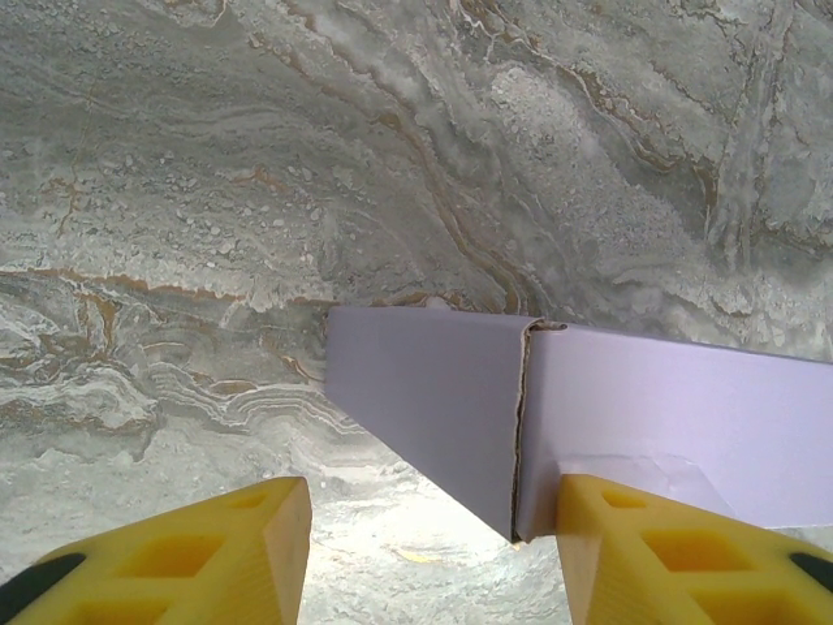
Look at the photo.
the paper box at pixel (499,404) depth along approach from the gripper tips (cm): 1
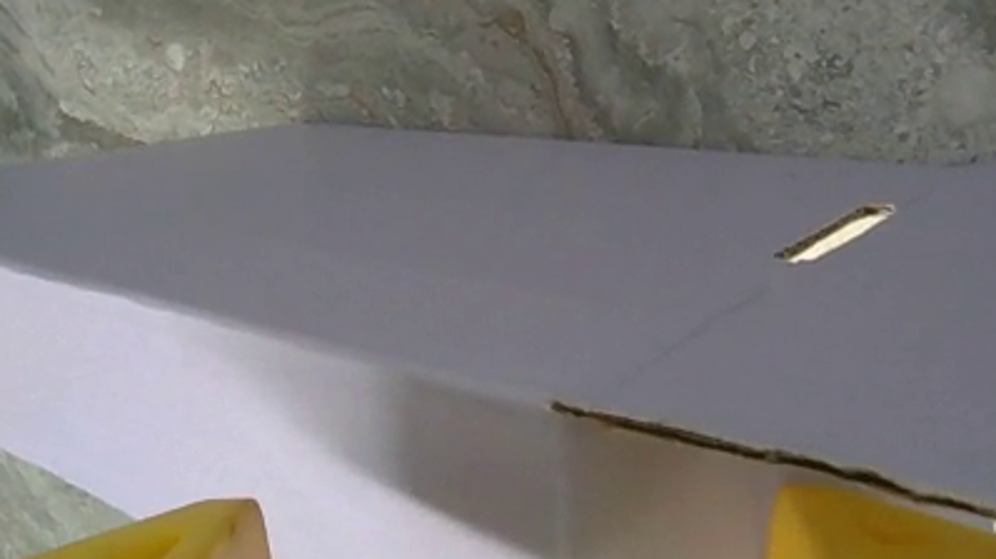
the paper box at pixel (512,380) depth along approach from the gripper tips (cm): 1
